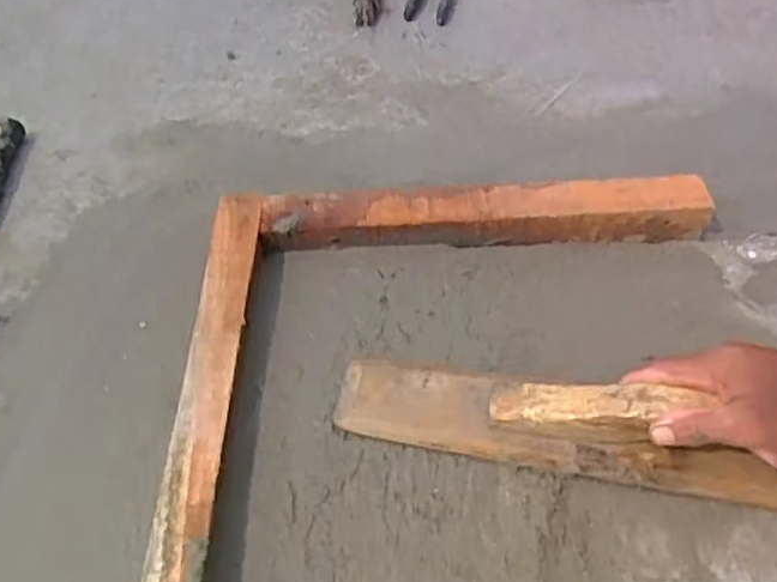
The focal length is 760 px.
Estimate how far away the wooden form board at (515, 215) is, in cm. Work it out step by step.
Opposite edges: (259, 229), (715, 204)
Physical size ≈ 40.2 cm
Size in pixels = √((715 − 259)² + (229 − 204)²) = 457 px
Distance = focal length × physical size ÷ size in pixels = 760 × 40.2 ÷ 457 = 66.9 cm
